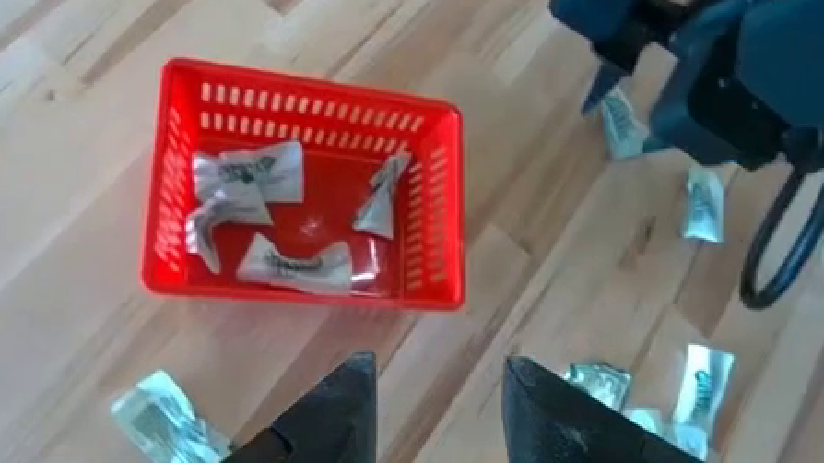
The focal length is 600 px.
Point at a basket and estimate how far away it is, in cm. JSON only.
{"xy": [231, 106], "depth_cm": 30.8}
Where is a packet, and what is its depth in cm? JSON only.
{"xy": [317, 275], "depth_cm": 32.7}
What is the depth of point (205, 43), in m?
0.345
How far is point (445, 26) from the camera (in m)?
0.399
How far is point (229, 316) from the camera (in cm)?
31.9
